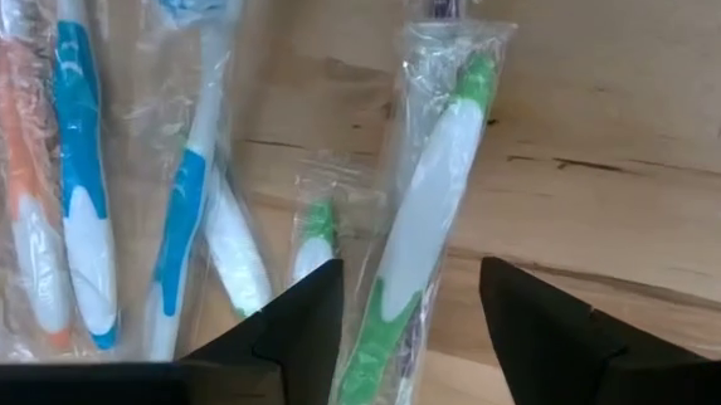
Q1. How far is the spot at (407, 27) away from the spot at (638, 175)?
a) 7.2 cm b) 4.5 cm
A1. a)

Q2. Kindly provide the distance between the spot at (189, 142) and the spot at (398, 277).
a) 4.7 cm b) 16.1 cm c) 10.7 cm d) 7.1 cm
A2. d)

Q3. What's the camera depth reading for the spot at (454, 133)?
a) 40.3 cm b) 84.5 cm c) 9.2 cm d) 19.2 cm
A3. c)

Q4. Please report the distance between the lens and the spot at (638, 175).
a) 10.3 cm b) 5.6 cm c) 19.0 cm
A4. a)

Q5. ok so the spot at (37, 328) and the spot at (546, 361), which one is further away from the camera in this shot
a) the spot at (37, 328) b) the spot at (546, 361)
A5. a)

Q6. Guess how far the spot at (189, 142) is from the lens.
a) 12.0 cm b) 7.3 cm
A6. a)

Q7. Camera-to-spot at (398, 277) range?
a) 10.6 cm b) 4.1 cm c) 6.6 cm
A7. a)

